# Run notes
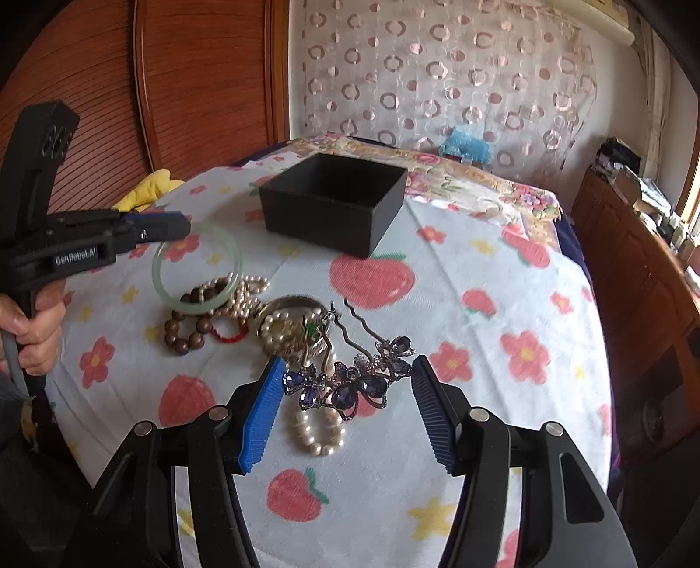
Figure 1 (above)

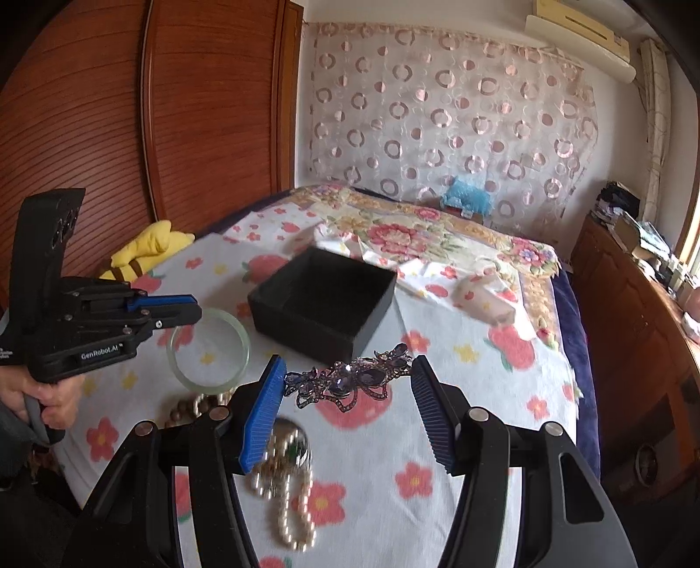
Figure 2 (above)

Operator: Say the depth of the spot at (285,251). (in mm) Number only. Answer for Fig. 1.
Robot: 273
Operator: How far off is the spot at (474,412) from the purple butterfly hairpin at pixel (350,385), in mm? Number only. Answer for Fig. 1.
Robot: 57
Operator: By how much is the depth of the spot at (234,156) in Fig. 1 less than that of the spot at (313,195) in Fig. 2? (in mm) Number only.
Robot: 281
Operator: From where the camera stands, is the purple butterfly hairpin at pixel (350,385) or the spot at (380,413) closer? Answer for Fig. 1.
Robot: purple butterfly hairpin at pixel (350,385)
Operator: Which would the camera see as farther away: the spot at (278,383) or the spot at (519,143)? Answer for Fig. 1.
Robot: spot at (519,143)
